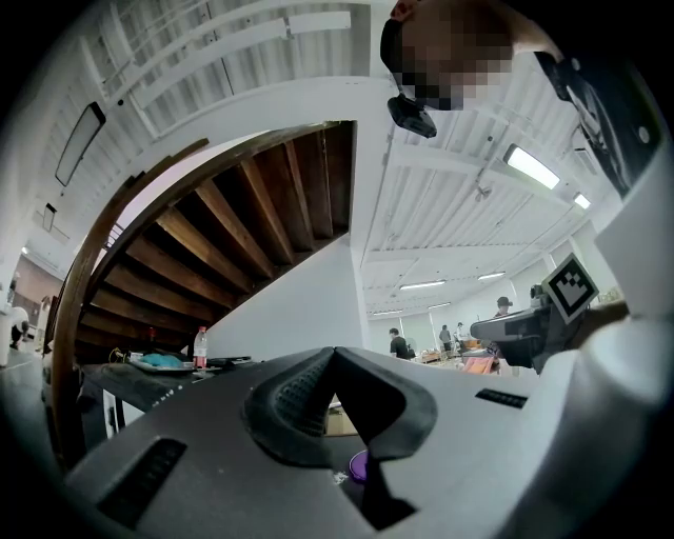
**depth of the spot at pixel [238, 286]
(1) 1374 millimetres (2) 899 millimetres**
1

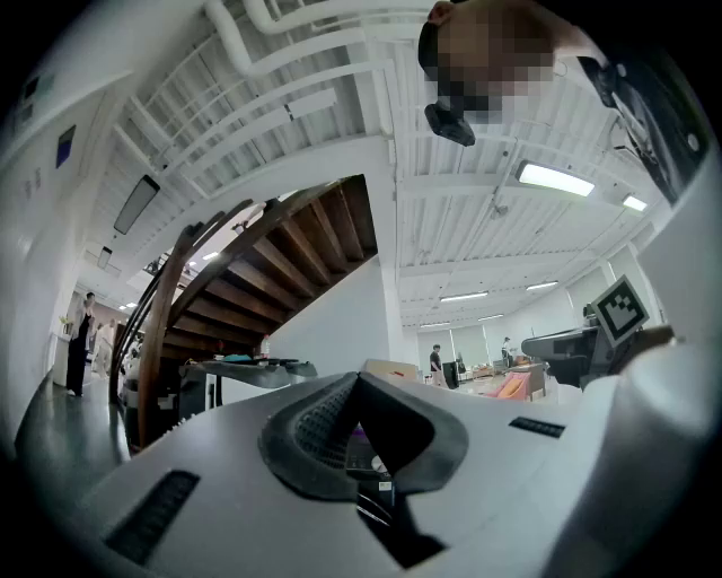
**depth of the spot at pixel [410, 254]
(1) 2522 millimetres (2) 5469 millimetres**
1

